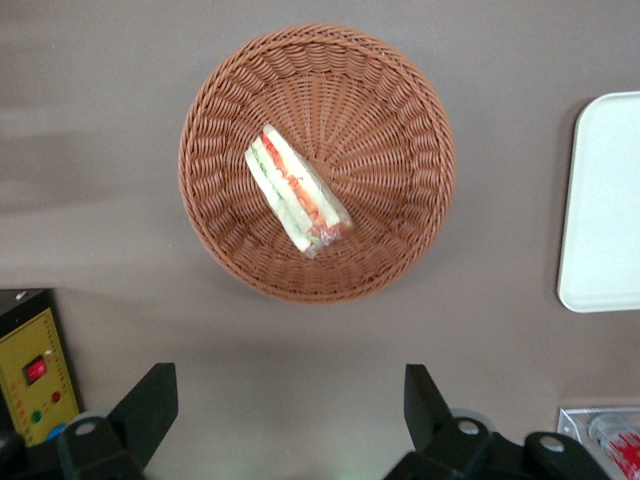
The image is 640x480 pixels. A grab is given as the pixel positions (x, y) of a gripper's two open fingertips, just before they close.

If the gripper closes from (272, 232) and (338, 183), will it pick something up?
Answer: Yes

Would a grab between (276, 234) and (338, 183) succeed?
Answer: Yes

